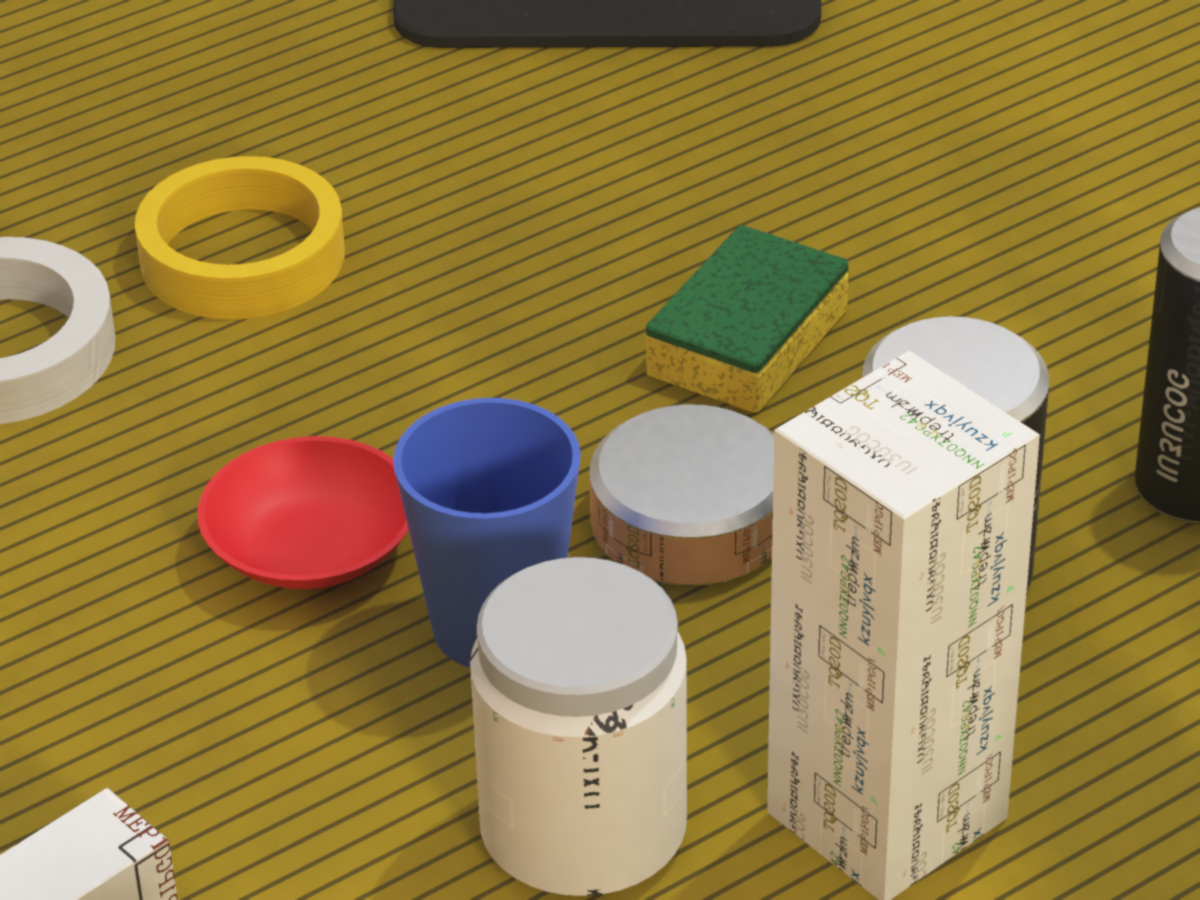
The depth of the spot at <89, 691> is 4 ft.
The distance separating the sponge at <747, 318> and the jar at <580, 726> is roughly 1 ft.
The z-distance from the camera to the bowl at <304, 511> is 5 ft.
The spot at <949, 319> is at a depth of 4 ft.
